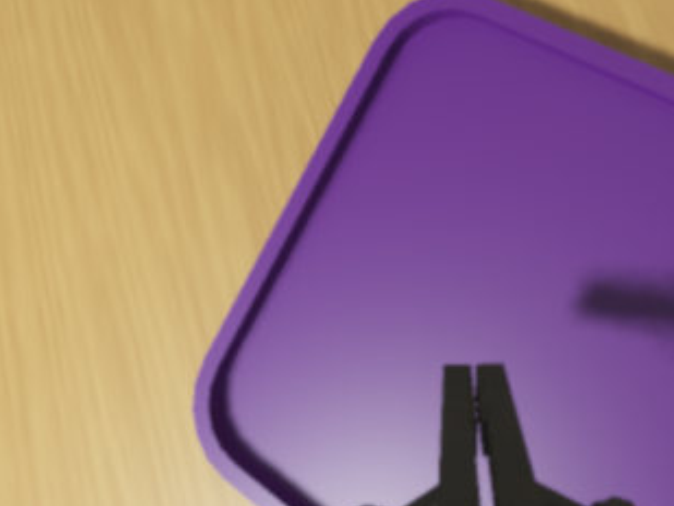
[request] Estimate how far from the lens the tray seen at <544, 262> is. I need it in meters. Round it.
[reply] about 0.21 meters
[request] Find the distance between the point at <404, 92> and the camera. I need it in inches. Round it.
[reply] about 9 inches
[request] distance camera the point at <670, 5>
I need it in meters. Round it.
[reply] about 0.20 meters
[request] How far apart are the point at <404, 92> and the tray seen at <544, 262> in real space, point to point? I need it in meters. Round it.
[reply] about 0.07 meters
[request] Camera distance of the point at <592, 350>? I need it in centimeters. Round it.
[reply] about 20 centimeters
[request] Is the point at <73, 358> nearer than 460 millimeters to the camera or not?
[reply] yes
